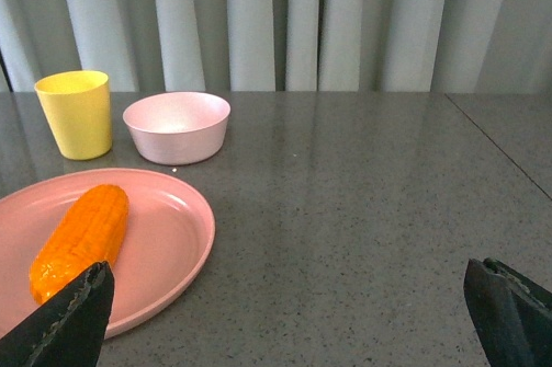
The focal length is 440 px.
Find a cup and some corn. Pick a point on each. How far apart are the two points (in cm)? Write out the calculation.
Cup: at (75, 114), depth ~ 46.0 cm
Corn: at (81, 238), depth ~ 29.6 cm
Offset in the image plane ~ 12.5 cm
Depth offset = 46.0 - 29.6 = 16.4 cm
Total distance = sqrt(offset in the image plane**2 + depth offset**2) = sqrt(12.5**2 + 16.4**2) = 20.6 cm
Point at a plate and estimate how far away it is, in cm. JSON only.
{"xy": [164, 244], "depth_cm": 35.5}
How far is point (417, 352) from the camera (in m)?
0.270
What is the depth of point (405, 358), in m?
0.266
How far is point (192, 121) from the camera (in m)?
0.562
